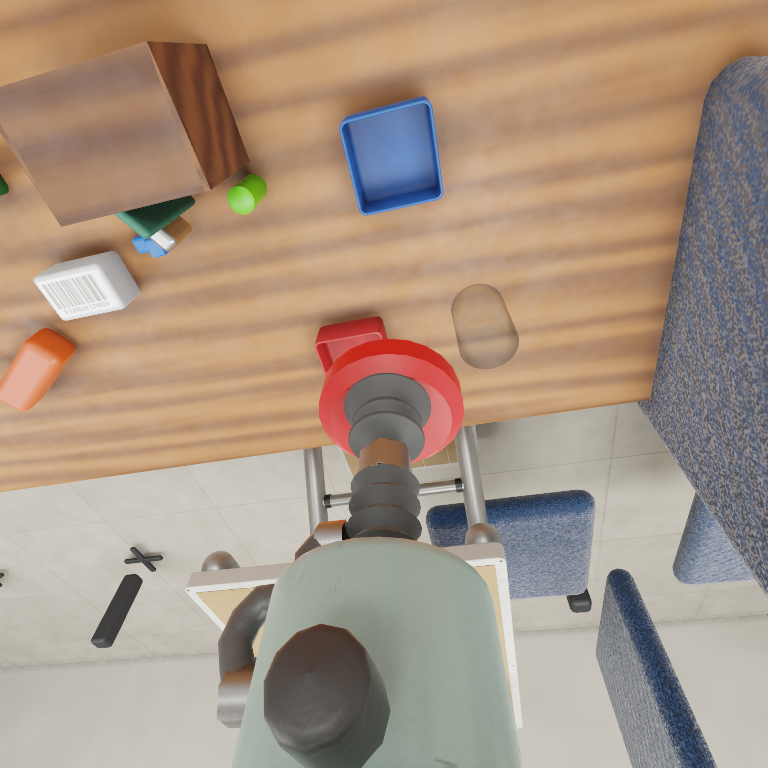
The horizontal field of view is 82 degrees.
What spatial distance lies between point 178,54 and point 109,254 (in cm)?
26.1

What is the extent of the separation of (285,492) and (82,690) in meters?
2.607

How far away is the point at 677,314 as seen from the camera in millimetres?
546

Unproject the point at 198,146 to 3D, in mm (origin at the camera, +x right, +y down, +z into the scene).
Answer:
(-157, -201, 370)

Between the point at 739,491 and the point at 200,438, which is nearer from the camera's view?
the point at 739,491

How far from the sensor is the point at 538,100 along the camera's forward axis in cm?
43.8

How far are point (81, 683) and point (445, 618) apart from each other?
432.8cm

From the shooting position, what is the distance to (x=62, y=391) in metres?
0.683

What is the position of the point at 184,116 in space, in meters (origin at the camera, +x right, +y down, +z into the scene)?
(-0.162, -0.217, 0.354)

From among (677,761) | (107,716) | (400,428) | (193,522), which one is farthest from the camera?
(107,716)

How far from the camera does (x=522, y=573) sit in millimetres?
1383

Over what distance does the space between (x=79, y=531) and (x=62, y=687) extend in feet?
6.051

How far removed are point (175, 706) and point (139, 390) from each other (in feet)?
10.531

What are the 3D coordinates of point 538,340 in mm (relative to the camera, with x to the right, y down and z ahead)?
(213, -60, 604)

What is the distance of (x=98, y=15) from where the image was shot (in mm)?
407

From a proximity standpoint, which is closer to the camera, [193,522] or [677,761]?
[677,761]

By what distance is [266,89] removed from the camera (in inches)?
17.26

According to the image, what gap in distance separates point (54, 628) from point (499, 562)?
3.628m

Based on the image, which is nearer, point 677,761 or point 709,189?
point 709,189

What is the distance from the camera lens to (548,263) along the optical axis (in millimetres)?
538

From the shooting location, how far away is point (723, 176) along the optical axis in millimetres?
423

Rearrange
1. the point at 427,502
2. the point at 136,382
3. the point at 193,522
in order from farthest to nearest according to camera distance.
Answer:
the point at 193,522 → the point at 427,502 → the point at 136,382

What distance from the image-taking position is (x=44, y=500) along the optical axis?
2.102 meters
